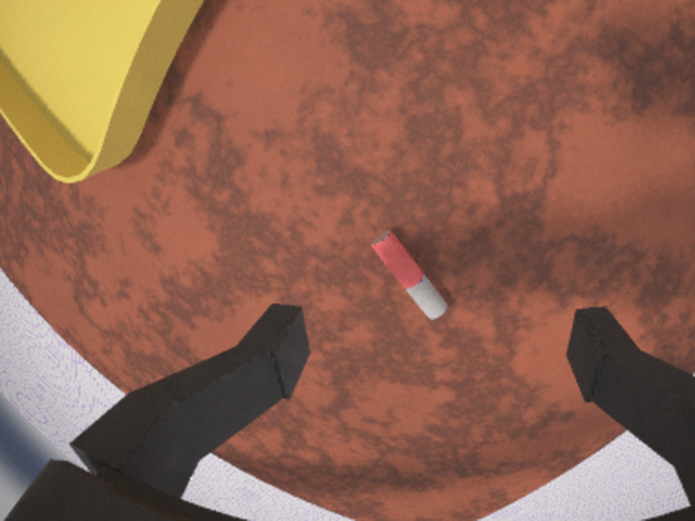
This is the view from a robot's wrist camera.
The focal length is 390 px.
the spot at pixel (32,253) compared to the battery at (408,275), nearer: battery at (408,275)
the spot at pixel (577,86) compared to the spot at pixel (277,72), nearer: spot at pixel (577,86)
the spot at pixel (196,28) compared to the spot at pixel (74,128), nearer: spot at pixel (196,28)
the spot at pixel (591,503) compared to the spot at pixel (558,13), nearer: spot at pixel (558,13)
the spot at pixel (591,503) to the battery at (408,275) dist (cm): 232.4
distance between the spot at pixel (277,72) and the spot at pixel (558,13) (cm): 11.4
